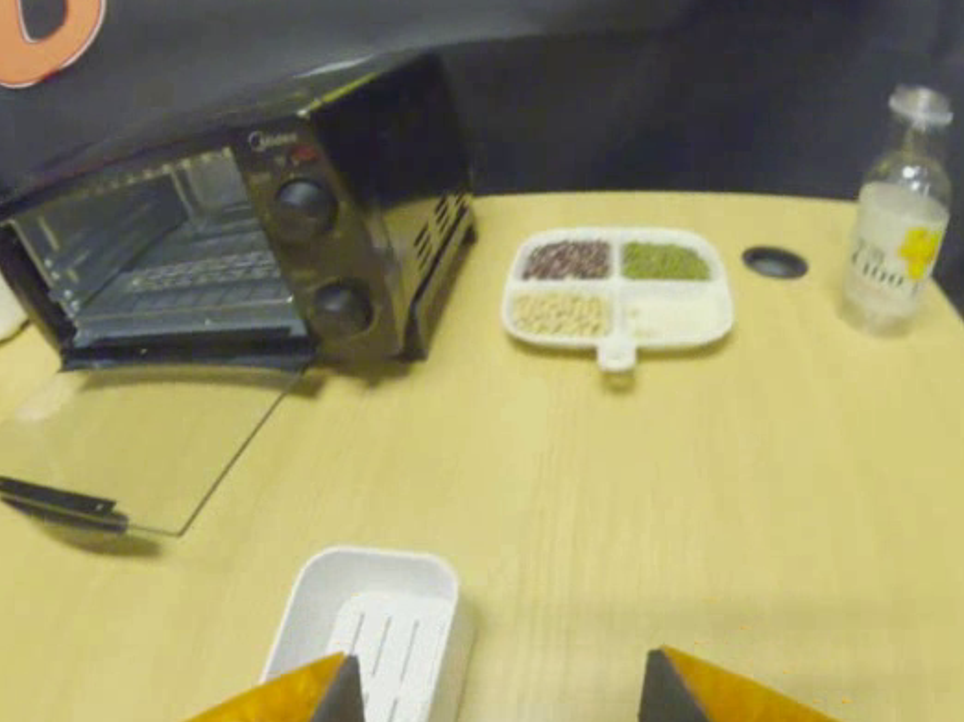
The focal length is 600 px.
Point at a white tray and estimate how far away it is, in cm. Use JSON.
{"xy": [673, 314], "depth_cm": 37.8}
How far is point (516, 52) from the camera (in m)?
0.522
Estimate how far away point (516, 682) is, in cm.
22.7
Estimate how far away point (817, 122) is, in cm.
53.0
